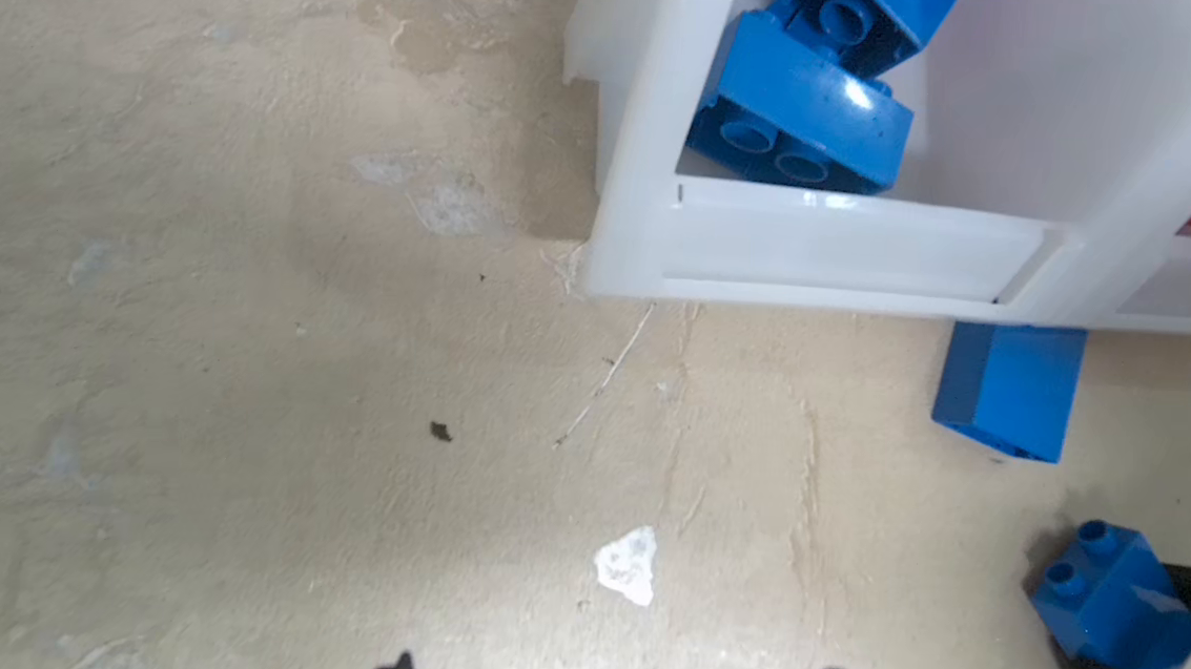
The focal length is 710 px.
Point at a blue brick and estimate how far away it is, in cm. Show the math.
Pixel: (1108, 605)
Endpoints: (1089, 659), (1153, 553)
Size in the image = √((1153 - 1089)² + (659 - 553)²) = 124 px
True size ≈ 3.5 cm
Distance = focal length · true size / size in the image = 710 · 3.5 / 124 = 20.0 cm
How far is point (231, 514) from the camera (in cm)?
15.0
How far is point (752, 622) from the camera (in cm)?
18.2
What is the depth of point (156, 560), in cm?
14.5
